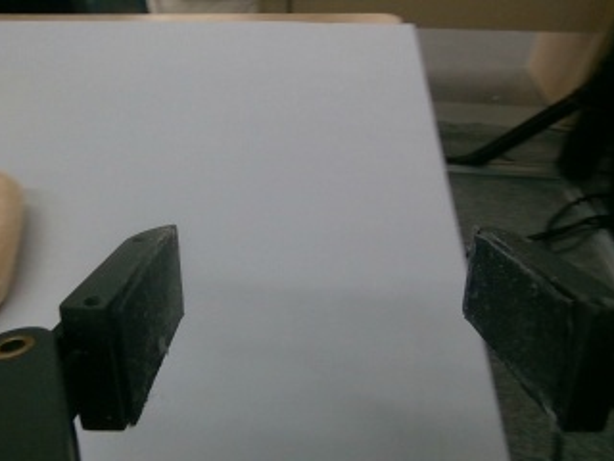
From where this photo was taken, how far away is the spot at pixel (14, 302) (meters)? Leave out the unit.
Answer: 0.16
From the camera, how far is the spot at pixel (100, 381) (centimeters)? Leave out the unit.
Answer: 7
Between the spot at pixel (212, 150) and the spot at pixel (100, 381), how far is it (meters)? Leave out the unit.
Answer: 0.18
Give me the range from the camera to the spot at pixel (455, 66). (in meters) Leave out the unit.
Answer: 1.41
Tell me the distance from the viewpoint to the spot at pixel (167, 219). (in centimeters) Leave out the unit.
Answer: 19
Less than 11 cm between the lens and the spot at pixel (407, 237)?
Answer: No.
